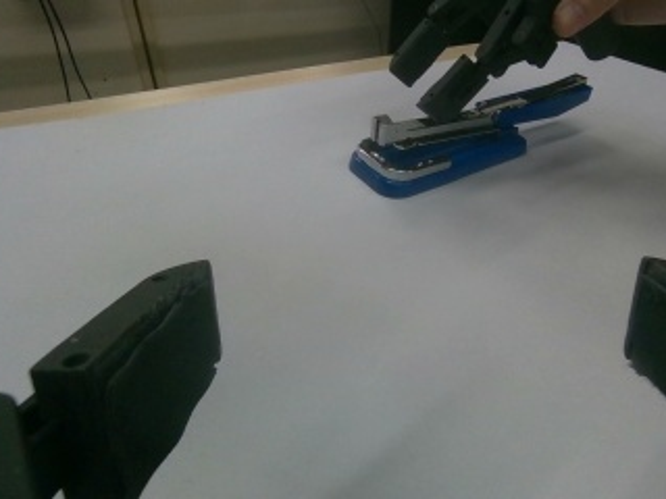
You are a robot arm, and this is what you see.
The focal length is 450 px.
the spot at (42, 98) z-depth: 1.26m
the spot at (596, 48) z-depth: 0.27m
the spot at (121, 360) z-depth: 0.07m
